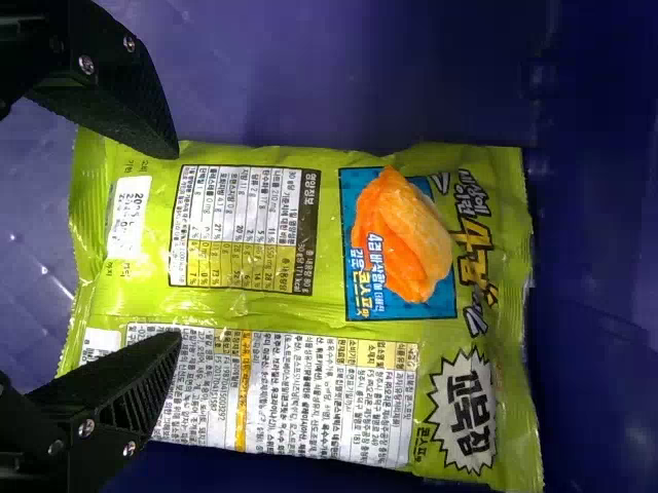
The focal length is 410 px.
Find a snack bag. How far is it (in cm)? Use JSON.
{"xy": [329, 309], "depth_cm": 17.2}
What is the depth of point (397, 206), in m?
0.176
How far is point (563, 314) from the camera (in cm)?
18.7
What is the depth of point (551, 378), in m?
0.195
